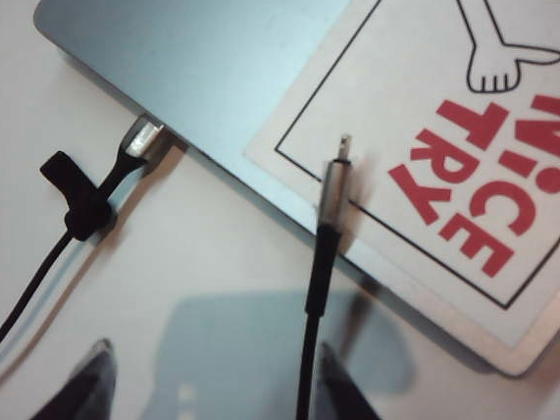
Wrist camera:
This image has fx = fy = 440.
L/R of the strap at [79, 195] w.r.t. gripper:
left
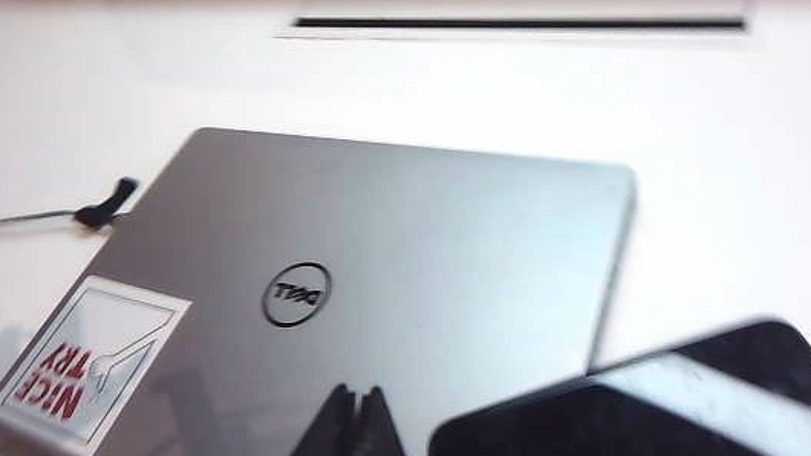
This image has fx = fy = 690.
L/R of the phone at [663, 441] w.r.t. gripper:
right
